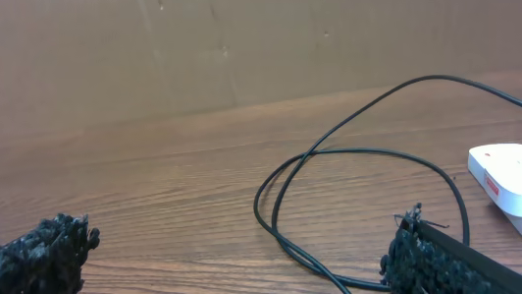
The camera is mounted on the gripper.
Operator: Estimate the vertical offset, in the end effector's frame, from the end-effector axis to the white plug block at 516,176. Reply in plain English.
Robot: For the arm to point straight at the white plug block at 516,176, its up/down shift in the gripper's frame is 84 mm down.
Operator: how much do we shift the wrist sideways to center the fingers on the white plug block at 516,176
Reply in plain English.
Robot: 228 mm right to line up with the white plug block at 516,176.
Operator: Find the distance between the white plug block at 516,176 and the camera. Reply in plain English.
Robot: 263 mm, roughly.
